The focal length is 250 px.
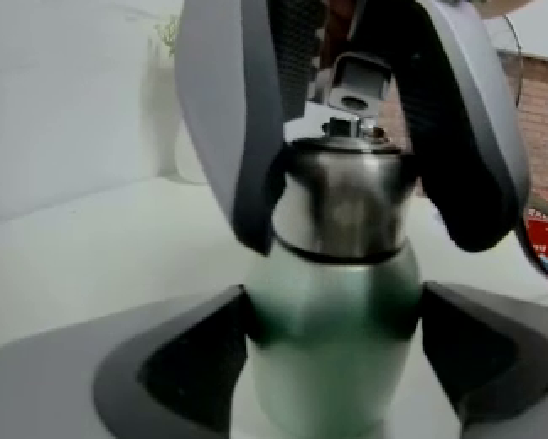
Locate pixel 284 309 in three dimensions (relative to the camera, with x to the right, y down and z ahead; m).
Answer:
(0.003, 0.030, 0.085)

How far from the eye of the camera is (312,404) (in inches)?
3.66

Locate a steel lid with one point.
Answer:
(346,196)

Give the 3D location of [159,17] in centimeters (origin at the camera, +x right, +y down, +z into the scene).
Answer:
(-22.3, -34.1, 35.8)

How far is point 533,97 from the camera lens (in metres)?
0.961

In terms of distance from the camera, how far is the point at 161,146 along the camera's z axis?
1.544 ft

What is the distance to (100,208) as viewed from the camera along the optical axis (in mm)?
346

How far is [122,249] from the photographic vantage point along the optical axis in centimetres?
27.5

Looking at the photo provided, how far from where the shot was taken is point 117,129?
15.10 inches

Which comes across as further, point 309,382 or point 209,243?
point 209,243

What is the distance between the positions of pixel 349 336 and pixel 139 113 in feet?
1.548

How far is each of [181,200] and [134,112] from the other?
17.8 centimetres

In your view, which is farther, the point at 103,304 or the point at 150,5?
the point at 150,5

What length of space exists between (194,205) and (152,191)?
0.310 ft

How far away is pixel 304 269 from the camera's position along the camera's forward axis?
0.080 metres

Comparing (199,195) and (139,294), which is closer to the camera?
(139,294)

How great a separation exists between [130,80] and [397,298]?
47.9 cm

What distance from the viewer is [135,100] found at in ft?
1.288

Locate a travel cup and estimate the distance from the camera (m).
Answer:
[327, 370], 0.088 m
